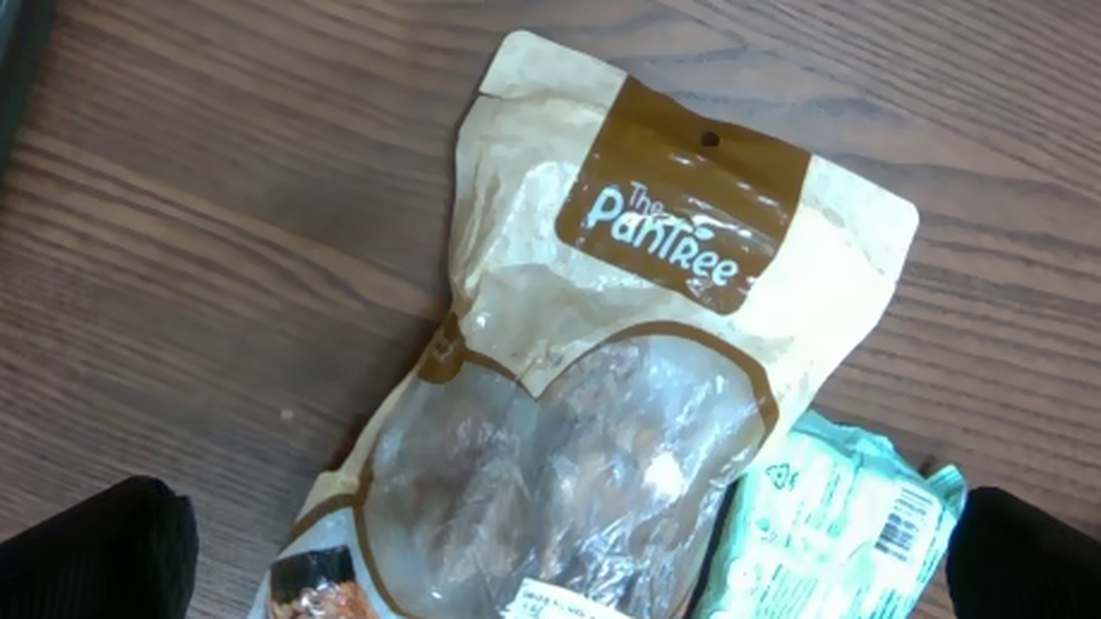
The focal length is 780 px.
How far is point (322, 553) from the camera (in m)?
0.253
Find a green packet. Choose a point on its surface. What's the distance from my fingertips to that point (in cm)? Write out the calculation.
Where the fingertips would meet: at (553, 525), depth ≈ 9.5 cm
Green packet: at (838, 526), depth ≈ 26.9 cm
Forward = object depth - fingertip depth = 26.9 - 9.5 = 17.4 cm
Right of the fingertips ≈ 9.7 cm
Down from the fingertips ≈ 6.2 cm
Total distance = √(forward² + right² + down²) = √(17.4² + 9.7² + 6.2²) = 20.9 cm
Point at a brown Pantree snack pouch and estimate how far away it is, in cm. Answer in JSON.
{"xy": [680, 257], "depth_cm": 25.2}
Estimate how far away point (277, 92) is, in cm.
26.7
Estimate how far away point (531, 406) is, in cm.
23.9
